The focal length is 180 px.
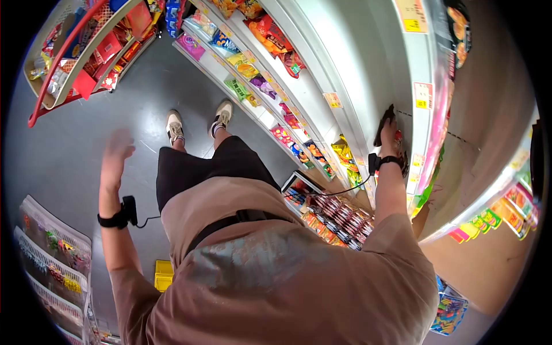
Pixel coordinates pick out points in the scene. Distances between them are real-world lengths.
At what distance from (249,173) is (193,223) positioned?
1.002 ft

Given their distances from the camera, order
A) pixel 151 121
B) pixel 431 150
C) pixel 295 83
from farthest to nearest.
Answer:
pixel 151 121
pixel 295 83
pixel 431 150

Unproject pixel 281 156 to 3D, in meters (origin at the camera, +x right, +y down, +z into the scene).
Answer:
(0.066, -0.070, 1.648)

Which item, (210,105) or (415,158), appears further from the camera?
(210,105)

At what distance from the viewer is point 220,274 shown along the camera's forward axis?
0.198m

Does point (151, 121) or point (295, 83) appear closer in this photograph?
point (295, 83)

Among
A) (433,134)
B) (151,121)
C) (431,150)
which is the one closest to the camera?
(433,134)

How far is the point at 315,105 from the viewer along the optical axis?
2.236 ft

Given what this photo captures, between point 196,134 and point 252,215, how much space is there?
3.345 ft

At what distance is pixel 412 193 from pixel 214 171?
0.665 m

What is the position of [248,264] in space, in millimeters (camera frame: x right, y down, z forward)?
(-39, 151, 234)

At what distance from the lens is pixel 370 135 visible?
21.06 inches

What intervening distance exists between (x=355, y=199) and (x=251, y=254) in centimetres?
123.4

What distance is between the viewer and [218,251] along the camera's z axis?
0.769 feet

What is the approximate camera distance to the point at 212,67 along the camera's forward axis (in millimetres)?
865

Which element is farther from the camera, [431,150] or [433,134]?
[431,150]

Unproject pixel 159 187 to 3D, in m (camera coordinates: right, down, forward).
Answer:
(-0.395, 0.079, 0.514)

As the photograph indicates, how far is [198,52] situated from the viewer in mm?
731

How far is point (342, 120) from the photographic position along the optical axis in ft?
1.474

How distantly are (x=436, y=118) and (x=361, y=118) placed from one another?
0.859 ft

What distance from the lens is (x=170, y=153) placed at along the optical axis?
62.8 centimetres

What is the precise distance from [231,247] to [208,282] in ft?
0.224

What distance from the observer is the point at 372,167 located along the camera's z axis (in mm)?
493
